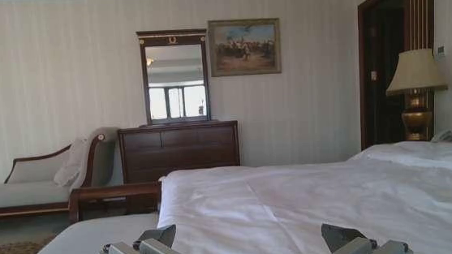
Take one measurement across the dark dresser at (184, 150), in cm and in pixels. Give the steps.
Real size ≈ 113.6 cm
Opposite edges: (121, 156), (238, 145)
Size in pixels = sqrt((238 - 121)^2 + (156 - 145)^2) = 118 px
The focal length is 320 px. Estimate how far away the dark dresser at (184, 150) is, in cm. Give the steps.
Distance from the camera = focal length * real size / size in pixels = 320 * 113.6 / 118 = 308.1 cm
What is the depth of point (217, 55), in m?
3.546
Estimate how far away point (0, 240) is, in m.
2.671
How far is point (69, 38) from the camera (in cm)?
334.5
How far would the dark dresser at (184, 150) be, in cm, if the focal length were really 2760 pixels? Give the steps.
Distance from the camera = focal length * real size / size in pixels = 2760 * 113.6 / 118 = 2657.1 cm
